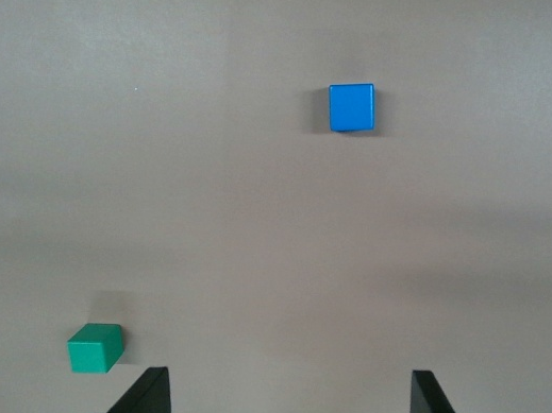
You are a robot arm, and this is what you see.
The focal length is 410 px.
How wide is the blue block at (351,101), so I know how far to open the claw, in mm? Roughly 49 millimeters.
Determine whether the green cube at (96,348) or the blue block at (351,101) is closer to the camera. The blue block is in front.
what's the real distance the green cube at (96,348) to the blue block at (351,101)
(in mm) Straight line: 461 millimeters.
